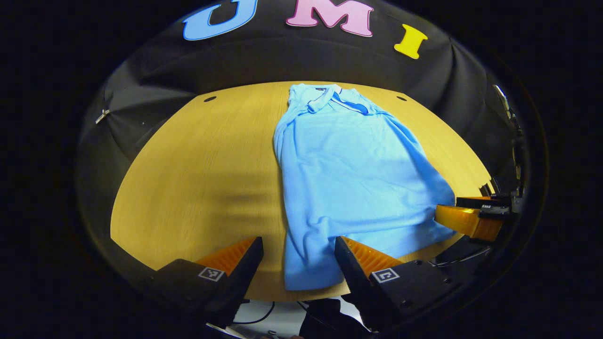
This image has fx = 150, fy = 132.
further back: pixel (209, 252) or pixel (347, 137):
pixel (347, 137)
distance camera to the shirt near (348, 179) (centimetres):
20.3
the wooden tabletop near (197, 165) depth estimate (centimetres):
21.9
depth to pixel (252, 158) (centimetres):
22.7
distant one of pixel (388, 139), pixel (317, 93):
pixel (317, 93)
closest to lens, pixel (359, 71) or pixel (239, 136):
pixel (239, 136)
